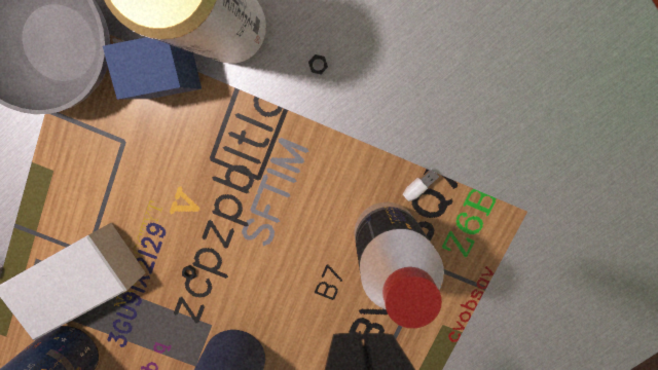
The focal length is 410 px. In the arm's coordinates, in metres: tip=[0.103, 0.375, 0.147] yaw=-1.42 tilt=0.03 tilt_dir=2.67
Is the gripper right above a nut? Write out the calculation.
Nut: at (312, 61)
Going straight down, the gripper lands at: (342, 180)
Gap right in the picture ≈ -0.024 m
Gap up in the picture ≈ 0.090 m
Picture right, in the arm's axes = (cos(yaw), sin(yaw)) = (cos(-1.42), sin(-1.42)) = (0.150, -0.989)
Picture up, in the arm's axes = (-sin(yaw), cos(yaw)) = (0.989, 0.150)
Move = gap right · picture right + gap up · picture up = -0.024 · (0.150, -0.989) + 0.090 · (0.989, 0.150) = (0.085, 0.037) m
Goal = tip + move = (0.103, 0.375) + (0.085, 0.037) = (0.188, 0.412) m
Length of the move = √(0.085² + 0.037²) = 0.093 m
Lined up (within 0.02 m)? 0.093 ≥ 0.02, so no
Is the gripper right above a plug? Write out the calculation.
Plug: at (419, 185)
Going straight down, the gripper lands at: (342, 180)
Gap right in the picture ≈ 0.058 m
Gap up in the picture ≈ -0.002 m
Picture right, in the arm's axes = (cos(yaw), sin(yaw)) = (cos(-1.42), sin(-1.42)) = (0.150, -0.989)
Picture up, in the arm's axes = (-sin(yaw), cos(yaw)) = (0.989, 0.150)
Move = gap right · picture right + gap up · picture up = 0.058 · (0.150, -0.989) + (-0.002) · (0.989, 0.150) = (0.007, -0.058) m
Goal = tip + move = (0.103, 0.375) + (0.007, -0.058) = (0.110, 0.317) m
Length of the move = √(0.007² + (-0.058)²) = 0.058 m
Lined up (within 0.02 m)? 0.058 ≥ 0.02, so no
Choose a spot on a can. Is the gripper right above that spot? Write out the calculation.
Can: at (197, 25)
Going straight down, the gripper lands at: (342, 180)
Gap right in the picture ≈ -0.068 m
Gap up in the picture ≈ 0.094 m
Picture right, in the arm's axes = (cos(yaw), sin(yaw)) = (cos(-1.42), sin(-1.42)) = (0.150, -0.989)
Picture up, in the arm's axes = (-sin(yaw), cos(yaw)) = (0.989, 0.150)
Move = gap right · picture right + gap up · picture up = -0.068 · (0.150, -0.989) + 0.094 · (0.989, 0.150) = (0.083, 0.081) m
Goal = tip + move = (0.103, 0.375) + (0.083, 0.081) = (0.186, 0.456) m
Length of the move = √(0.083² + 0.081²) = 0.116 m
Lined up (within 0.02 m)? 0.116 ≥ 0.02, so no
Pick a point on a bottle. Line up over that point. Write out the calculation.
Bottle: at (399, 264)
Going straight down, the gripper lands at: (342, 180)
Gap right in the picture ≈ 0.030 m
Gap up in the picture ≈ -0.029 m
Picture right, in the arm's axes = (cos(yaw), sin(yaw)) = (cos(-1.42), sin(-1.42)) = (0.150, -0.989)
Picture up, in the arm's axes = (-sin(yaw), cos(yaw)) = (0.989, 0.150)
Move = gap right · picture right + gap up · picture up = 0.030 · (0.150, -0.989) + (-0.029) · (0.989, 0.150) = (-0.024, -0.034) m
Goal = tip + move = (0.103, 0.375) + (-0.024, -0.034) = (0.079, 0.341) m
Length of the move = √((-0.024)² + (-0.034)²) = 0.042 m
Lined up before the move (within 0.02 m)? 0.042 ≥ 0.02, so no
